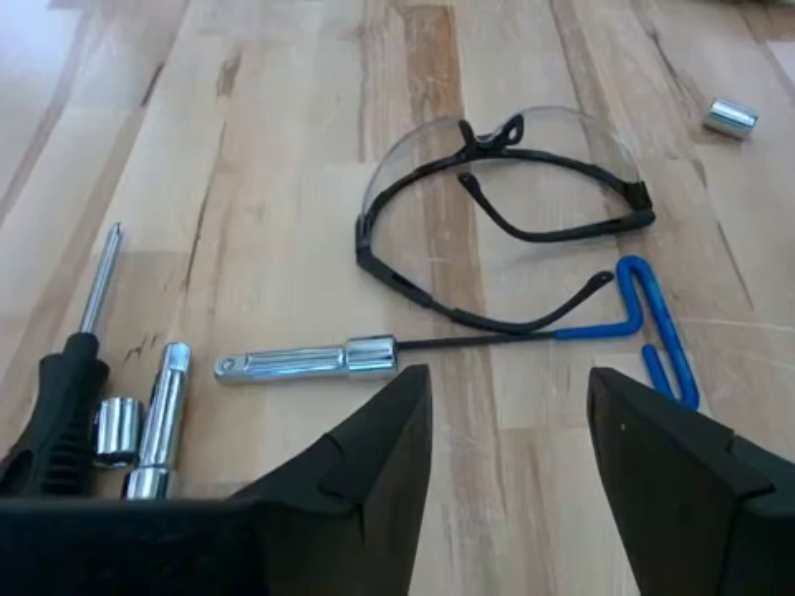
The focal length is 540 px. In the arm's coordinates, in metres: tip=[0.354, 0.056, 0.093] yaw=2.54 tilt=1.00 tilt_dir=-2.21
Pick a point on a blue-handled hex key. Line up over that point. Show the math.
Blue-handled hex key: pixel (666, 330)
Spot straight below the gripper: (478, 519)
Error right in the image ≈ 0.084 m
Error up in the image ≈ 0.078 m
Image right, in the arm's axes = (cos(yaw), sin(yaw)) = (cos(2.54), sin(2.54)) = (-0.824, 0.566)
Image up, in the arm's axes = (-sin(yaw), cos(yaw)) = (-0.566, -0.824)
Move = error right · image right + error up · image up = 0.084 · (-0.824, 0.566) + 0.078 · (-0.566, -0.824) = (-0.113, -0.017) m
Goal = tip + move = (0.354, 0.056) + (-0.113, -0.017) = (0.241, 0.039) m
Distance to move = √((-0.113)² + (-0.017)²) = 0.114 m
Already lined up (within 0.02 m)? 0.114 ≥ 0.02, so no
